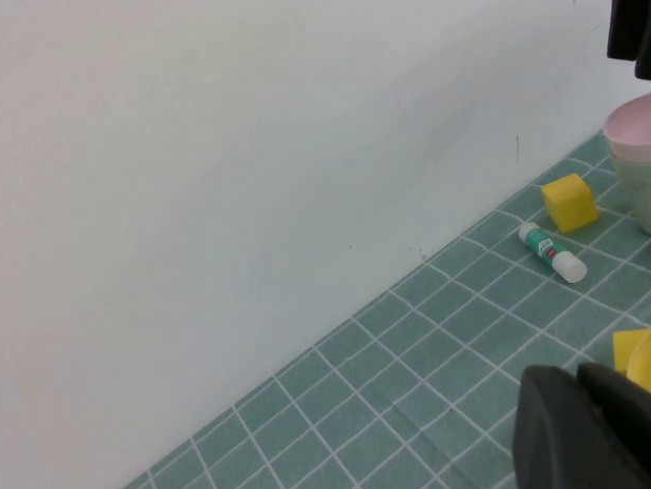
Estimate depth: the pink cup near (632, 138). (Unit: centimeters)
Estimated at 52.9 cm.

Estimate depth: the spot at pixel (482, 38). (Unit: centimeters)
Estimated at 63.3 cm.

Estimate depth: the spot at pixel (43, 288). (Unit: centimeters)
Estimated at 52.9 cm.

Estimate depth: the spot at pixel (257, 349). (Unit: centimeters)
Estimated at 64.3 cm.

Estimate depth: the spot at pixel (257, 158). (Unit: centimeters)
Estimated at 57.2 cm.

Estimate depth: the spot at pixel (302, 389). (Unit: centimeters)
Estimated at 62.1 cm.

